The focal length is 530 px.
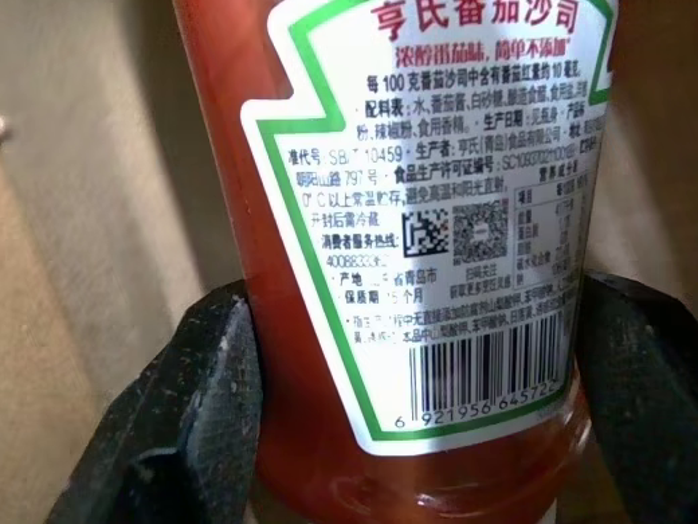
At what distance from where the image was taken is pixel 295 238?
69 millimetres

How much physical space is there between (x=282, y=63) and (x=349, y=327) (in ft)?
0.11

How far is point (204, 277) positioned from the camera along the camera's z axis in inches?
4.64

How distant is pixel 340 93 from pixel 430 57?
1.1 centimetres

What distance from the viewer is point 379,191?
6.4 centimetres

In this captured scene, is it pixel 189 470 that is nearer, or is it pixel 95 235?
pixel 189 470

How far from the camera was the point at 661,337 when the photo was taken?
0.07 meters

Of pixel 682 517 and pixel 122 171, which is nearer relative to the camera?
pixel 682 517

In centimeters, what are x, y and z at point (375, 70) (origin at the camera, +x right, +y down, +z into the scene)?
(0.3, -2.2, 6.1)

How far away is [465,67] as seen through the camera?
0.201 ft

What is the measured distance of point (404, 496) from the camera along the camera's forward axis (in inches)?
3.18

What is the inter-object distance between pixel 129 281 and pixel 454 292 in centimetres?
7.1

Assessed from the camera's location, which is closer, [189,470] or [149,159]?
[189,470]

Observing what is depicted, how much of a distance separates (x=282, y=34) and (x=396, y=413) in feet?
0.17

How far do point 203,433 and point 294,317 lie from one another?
19 mm

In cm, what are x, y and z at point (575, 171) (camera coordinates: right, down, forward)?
(3.1, -1.2, 7.1)

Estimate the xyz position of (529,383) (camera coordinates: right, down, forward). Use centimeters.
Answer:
(2.7, 1.8, 7.8)

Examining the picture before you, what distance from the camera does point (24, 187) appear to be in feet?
0.33

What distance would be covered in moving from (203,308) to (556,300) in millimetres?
52

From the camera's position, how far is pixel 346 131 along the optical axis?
0.06 m

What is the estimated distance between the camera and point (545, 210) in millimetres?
70
